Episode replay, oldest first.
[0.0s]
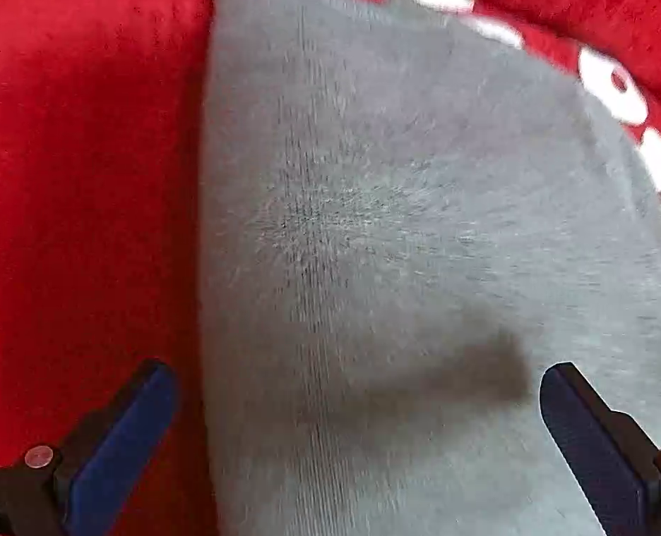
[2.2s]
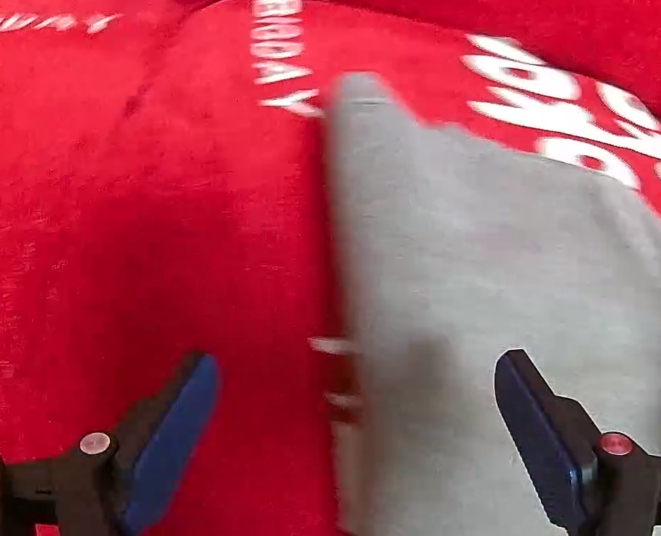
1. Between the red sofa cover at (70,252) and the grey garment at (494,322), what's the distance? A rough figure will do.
approximately 22 centimetres
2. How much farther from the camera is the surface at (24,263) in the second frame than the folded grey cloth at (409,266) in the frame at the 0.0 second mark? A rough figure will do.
7 centimetres
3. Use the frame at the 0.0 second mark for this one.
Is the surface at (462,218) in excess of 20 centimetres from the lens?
no
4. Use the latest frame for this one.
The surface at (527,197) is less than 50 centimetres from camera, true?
yes
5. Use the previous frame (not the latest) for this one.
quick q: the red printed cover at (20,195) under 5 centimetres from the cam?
no
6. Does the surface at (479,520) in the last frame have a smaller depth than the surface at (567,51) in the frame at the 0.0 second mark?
yes
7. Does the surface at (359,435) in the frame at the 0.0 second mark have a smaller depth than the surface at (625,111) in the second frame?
yes
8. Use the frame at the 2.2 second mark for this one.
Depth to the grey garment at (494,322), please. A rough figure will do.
approximately 17 centimetres
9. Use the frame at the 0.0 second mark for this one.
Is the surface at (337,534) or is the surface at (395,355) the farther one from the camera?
the surface at (395,355)
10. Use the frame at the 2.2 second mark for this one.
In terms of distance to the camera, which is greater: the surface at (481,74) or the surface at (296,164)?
the surface at (481,74)
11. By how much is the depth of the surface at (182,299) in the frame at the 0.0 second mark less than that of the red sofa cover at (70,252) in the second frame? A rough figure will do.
8 centimetres
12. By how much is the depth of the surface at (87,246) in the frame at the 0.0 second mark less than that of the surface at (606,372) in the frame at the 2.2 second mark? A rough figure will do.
4 centimetres
